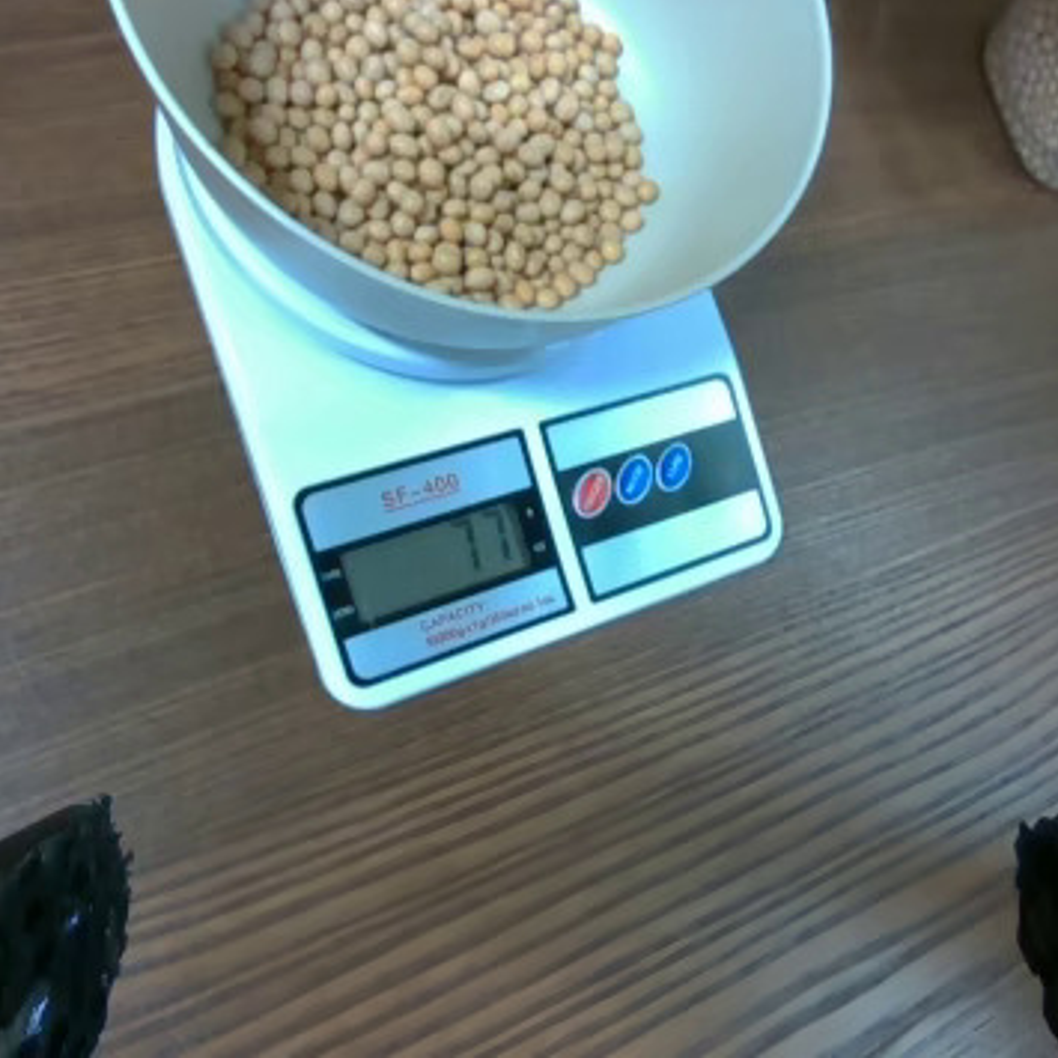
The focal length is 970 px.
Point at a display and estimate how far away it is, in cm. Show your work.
Position in the image: (424, 564)
Edge pixels: (350, 591), (522, 533)
Span in the image = √((522 - 350)² + (591 - 533)²) = 182 px
Physical span ≈ 5.1 cm
Depth = focal length · physical span / span in the image = 970 · 5.1 / 182 = 27.2 cm
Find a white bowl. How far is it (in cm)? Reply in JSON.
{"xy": [728, 43], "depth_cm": 26.5}
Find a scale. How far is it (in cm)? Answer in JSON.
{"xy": [517, 490], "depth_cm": 27.9}
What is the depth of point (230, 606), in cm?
26.5
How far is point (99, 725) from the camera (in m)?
0.25
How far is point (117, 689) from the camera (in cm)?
25.1
